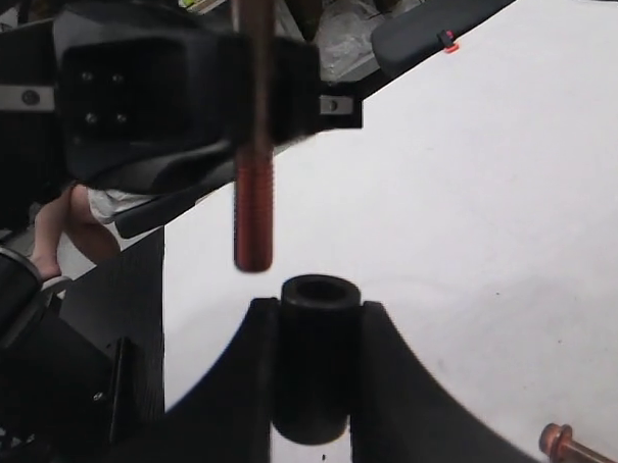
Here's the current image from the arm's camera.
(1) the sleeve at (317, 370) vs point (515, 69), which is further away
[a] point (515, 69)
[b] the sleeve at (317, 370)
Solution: a
